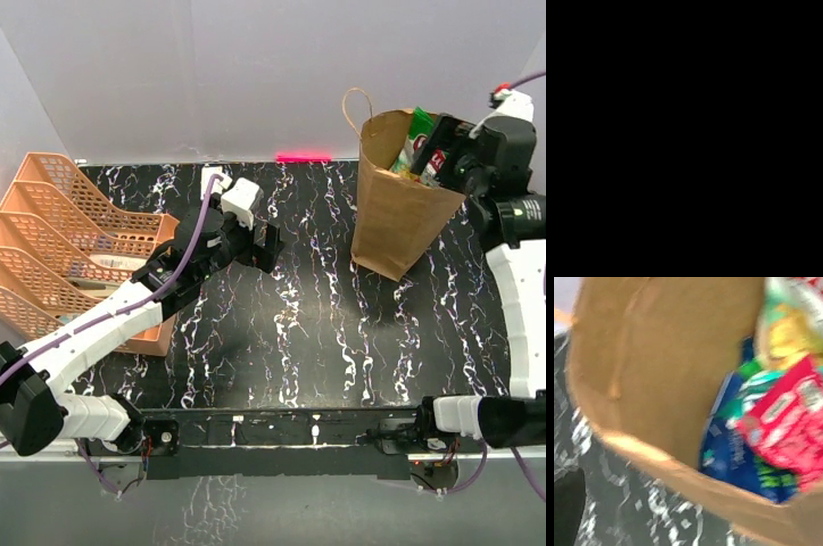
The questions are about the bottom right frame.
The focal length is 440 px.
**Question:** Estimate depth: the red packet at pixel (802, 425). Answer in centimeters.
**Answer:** 34.0 cm

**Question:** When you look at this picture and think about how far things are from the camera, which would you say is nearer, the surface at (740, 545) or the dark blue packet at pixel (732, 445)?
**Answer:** The dark blue packet at pixel (732, 445)

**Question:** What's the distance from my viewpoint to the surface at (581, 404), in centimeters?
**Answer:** 27.8 cm

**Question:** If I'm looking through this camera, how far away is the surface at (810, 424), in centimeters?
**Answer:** 34.2 cm

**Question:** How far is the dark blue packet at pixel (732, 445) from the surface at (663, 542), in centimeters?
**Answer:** 24.2 cm

